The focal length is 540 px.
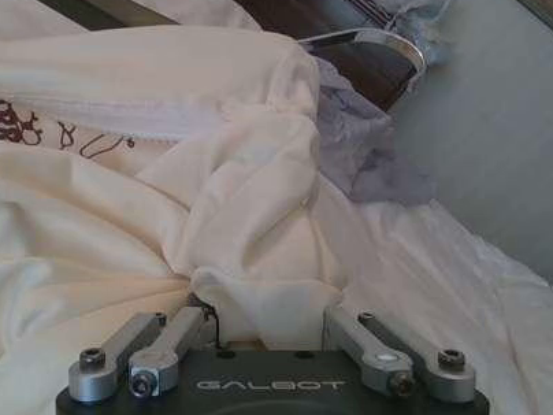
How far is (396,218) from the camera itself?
1.064 metres

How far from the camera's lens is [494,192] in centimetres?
319.0

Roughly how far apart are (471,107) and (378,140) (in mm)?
2251

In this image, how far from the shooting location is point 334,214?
821mm

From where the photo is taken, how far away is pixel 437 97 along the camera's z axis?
10.364 feet

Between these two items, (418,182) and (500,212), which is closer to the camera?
(418,182)

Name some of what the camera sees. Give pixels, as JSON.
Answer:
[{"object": "cream garment", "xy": [247, 307]}]

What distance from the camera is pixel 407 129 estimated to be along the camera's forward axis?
324.7cm

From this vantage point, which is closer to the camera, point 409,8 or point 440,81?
point 409,8

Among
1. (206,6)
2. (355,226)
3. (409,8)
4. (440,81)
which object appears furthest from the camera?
(440,81)

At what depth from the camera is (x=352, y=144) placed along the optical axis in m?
1.014

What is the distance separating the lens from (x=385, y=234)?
0.955 metres

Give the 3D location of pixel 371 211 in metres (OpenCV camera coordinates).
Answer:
(0.167, 0.006, 0.983)

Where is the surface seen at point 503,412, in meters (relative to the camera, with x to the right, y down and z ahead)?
(0.270, 0.246, 0.685)

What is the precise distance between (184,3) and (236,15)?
27.1cm

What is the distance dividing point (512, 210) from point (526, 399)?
264.7cm

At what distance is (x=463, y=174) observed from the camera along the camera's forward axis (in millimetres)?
3218

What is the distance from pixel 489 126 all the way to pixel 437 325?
8.713 feet
